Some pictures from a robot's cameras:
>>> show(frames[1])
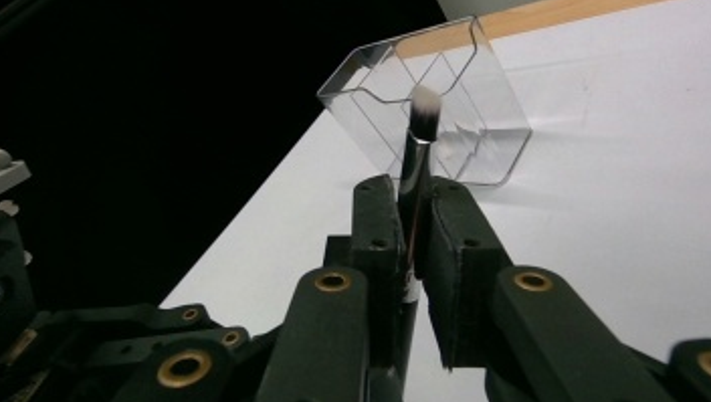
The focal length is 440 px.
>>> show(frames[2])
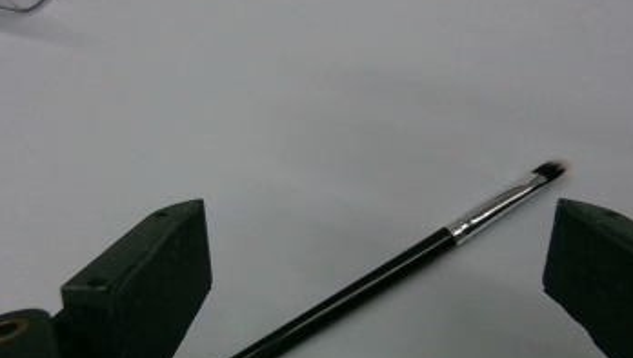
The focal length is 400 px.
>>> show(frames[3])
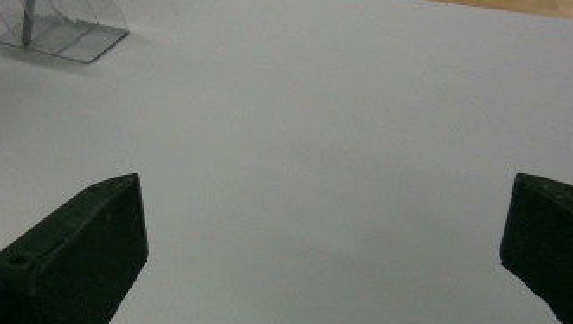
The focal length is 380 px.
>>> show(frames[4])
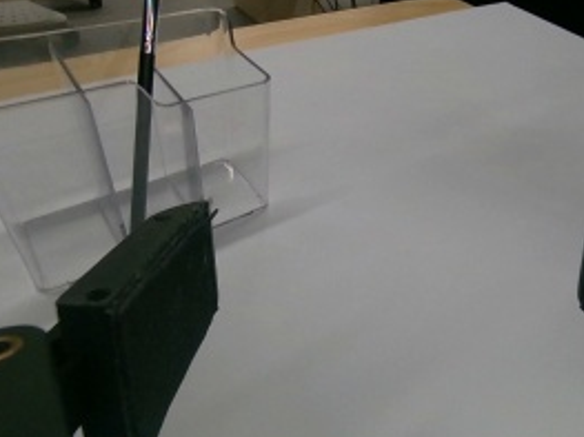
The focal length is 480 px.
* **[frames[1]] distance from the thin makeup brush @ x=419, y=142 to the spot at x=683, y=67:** 28.5 centimetres
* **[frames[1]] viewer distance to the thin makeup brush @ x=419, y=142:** 8.9 centimetres
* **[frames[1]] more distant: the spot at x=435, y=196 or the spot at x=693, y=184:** the spot at x=693, y=184
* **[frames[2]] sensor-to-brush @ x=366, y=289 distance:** 12.5 centimetres
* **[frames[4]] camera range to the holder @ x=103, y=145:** 21.3 centimetres
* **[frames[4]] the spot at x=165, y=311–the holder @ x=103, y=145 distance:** 15.2 centimetres
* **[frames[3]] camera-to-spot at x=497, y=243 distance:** 19.8 centimetres
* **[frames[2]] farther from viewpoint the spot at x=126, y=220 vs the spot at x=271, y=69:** the spot at x=271, y=69
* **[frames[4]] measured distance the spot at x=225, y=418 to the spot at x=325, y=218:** 12.9 centimetres
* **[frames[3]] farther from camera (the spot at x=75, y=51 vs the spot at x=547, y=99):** the spot at x=75, y=51
